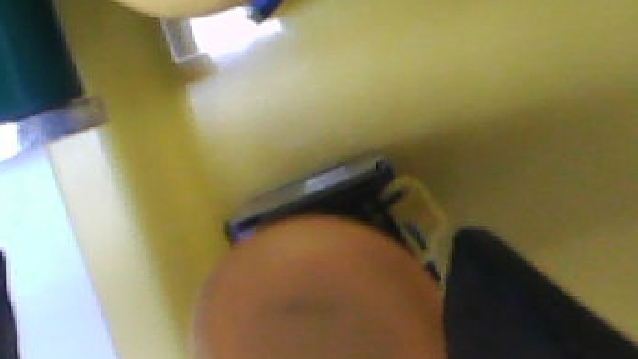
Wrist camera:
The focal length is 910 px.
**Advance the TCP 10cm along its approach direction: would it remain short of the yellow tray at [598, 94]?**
No

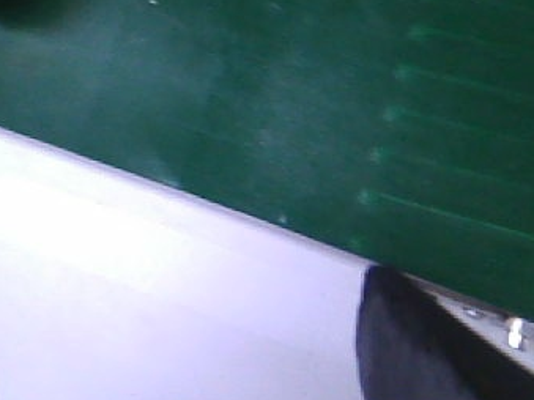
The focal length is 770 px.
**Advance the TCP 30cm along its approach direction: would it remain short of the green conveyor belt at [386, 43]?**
No

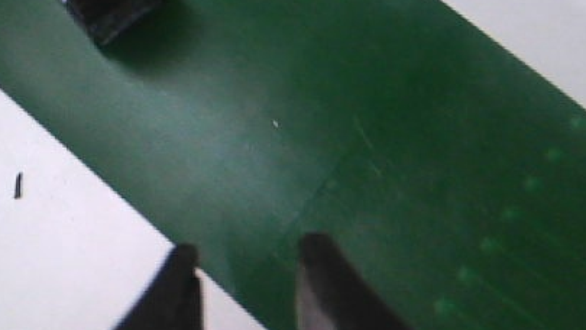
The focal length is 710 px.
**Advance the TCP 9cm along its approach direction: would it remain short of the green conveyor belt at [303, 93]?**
Yes

